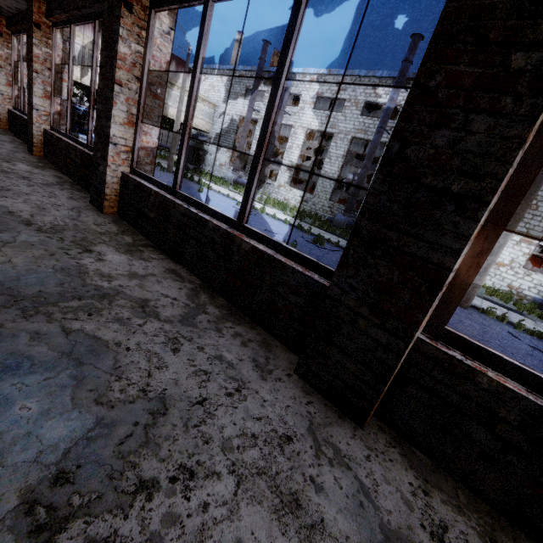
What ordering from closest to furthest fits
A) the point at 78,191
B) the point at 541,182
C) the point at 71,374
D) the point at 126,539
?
the point at 126,539 < the point at 71,374 < the point at 78,191 < the point at 541,182

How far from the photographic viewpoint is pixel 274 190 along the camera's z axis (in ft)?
87.4

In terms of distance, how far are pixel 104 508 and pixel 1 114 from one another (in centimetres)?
1304

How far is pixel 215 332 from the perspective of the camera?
232 cm

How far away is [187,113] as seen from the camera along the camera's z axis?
10.6ft

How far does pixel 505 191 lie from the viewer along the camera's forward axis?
1.51m

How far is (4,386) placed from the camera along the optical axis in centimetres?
137

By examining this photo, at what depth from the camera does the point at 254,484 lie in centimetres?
130

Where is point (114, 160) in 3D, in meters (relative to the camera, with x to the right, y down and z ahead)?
(-2.34, -1.65, 4.04)

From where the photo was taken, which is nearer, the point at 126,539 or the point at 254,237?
the point at 126,539

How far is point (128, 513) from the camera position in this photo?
3.50 feet

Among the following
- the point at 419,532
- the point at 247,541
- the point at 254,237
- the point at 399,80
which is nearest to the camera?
the point at 247,541

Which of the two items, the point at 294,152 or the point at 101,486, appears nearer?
the point at 101,486

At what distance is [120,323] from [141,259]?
51.5 inches

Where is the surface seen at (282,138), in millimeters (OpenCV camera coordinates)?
(1399, -17515, 35812)

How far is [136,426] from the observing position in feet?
4.55

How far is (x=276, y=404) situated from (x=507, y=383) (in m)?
1.34

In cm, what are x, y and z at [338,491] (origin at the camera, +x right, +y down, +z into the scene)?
(35, 113, 139)

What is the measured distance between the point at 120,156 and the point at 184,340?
11.2 feet

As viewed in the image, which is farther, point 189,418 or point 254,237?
point 254,237

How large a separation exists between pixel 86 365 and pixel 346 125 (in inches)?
964

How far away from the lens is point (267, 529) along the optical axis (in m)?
1.15

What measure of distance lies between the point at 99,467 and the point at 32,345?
0.94 metres
